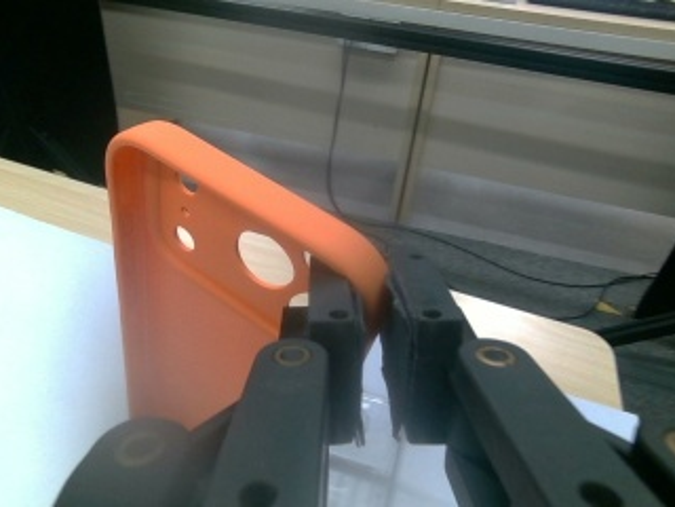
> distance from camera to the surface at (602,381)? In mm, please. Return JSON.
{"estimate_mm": 398}
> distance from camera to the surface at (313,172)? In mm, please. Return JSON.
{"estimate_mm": 1724}
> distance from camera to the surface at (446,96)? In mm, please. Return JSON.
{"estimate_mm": 1359}
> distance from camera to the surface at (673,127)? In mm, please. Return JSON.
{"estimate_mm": 1250}
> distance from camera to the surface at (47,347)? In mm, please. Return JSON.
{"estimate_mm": 350}
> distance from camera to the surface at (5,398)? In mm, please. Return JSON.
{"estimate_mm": 314}
